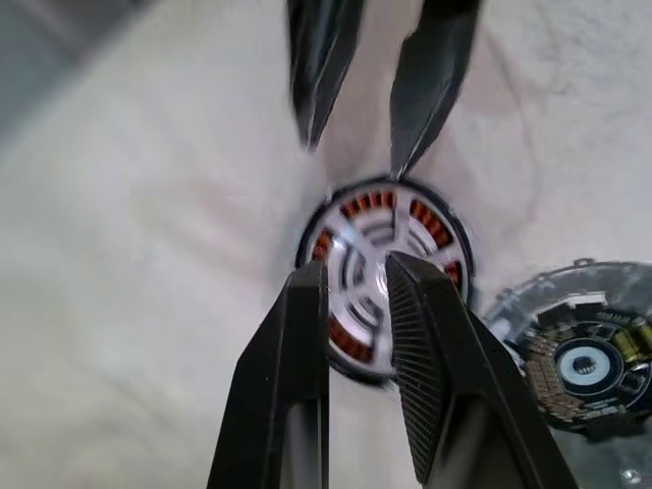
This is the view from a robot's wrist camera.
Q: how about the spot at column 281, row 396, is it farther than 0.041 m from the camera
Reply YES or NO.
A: YES
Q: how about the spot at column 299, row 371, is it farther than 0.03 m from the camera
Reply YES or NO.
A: YES
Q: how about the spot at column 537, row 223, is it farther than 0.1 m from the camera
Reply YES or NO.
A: YES
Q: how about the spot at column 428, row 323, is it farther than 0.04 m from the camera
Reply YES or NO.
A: YES
